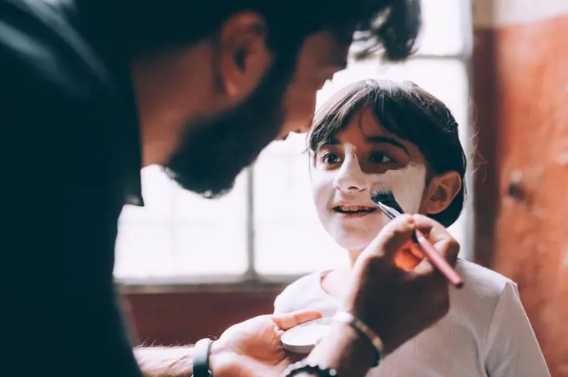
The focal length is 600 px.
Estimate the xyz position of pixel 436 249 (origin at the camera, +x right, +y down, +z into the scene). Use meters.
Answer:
(0.14, 0.06, 0.56)

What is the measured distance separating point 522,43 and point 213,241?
3.10ft

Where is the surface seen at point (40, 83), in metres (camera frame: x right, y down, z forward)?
(-0.15, -0.07, 0.38)

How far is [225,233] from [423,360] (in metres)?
0.98

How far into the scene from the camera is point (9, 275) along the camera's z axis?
37 centimetres

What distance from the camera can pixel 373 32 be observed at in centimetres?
57

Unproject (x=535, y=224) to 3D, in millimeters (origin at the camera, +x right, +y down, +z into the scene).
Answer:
(619, 89, 1479)

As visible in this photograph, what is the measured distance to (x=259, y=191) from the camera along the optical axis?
160cm

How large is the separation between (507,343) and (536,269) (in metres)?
0.85

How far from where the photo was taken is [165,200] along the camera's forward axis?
1624mm

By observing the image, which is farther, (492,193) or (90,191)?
(492,193)

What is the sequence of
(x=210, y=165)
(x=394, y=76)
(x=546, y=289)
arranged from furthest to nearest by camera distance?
1. (x=546, y=289)
2. (x=394, y=76)
3. (x=210, y=165)

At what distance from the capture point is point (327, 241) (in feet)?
5.40

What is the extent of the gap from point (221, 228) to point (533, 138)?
2.72 ft

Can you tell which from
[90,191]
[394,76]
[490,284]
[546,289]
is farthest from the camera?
[546,289]

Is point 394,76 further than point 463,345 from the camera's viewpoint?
Yes

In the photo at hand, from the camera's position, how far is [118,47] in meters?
0.48

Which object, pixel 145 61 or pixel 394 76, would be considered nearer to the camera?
pixel 145 61

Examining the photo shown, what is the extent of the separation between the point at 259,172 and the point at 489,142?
60 centimetres

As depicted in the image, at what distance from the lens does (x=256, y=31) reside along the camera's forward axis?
20.6 inches

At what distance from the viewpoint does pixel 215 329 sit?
5.08 feet

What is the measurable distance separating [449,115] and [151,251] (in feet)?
3.37

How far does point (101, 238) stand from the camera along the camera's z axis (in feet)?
1.37
